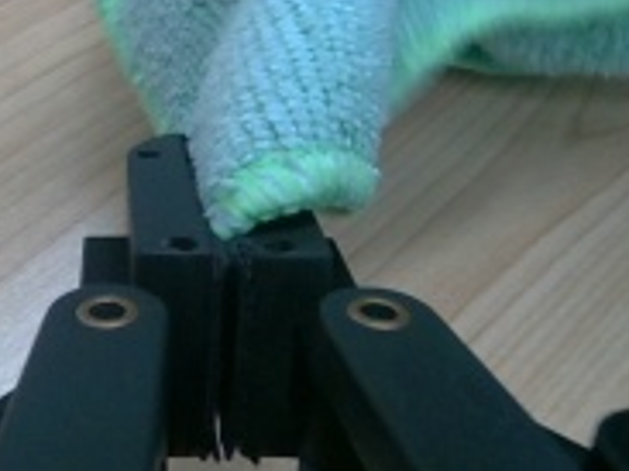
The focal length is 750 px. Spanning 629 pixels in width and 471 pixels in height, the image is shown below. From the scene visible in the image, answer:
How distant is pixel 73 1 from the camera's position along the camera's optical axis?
183 millimetres

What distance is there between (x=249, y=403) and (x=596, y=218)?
11.8 centimetres

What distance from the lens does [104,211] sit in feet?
0.505

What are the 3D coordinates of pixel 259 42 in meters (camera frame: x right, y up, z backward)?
(-0.008, 0.027, -0.103)

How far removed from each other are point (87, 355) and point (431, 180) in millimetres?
121

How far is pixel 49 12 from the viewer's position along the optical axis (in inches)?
7.06

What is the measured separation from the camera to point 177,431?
0.282ft

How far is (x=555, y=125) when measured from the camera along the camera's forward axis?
0.194 m

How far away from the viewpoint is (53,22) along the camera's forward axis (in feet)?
0.584

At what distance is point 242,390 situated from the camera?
88mm

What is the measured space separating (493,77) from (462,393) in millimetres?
143

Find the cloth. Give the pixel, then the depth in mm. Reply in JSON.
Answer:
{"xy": [283, 5], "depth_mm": 104}

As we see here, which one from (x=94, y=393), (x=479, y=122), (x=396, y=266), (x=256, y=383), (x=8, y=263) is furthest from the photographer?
(x=479, y=122)

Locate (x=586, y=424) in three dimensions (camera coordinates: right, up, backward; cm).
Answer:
(4.9, -3.5, -15.4)

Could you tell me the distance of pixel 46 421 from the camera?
2.34 inches

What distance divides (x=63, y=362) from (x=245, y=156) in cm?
4.2

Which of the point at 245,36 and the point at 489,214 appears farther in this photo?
the point at 489,214

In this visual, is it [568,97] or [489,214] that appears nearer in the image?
[489,214]
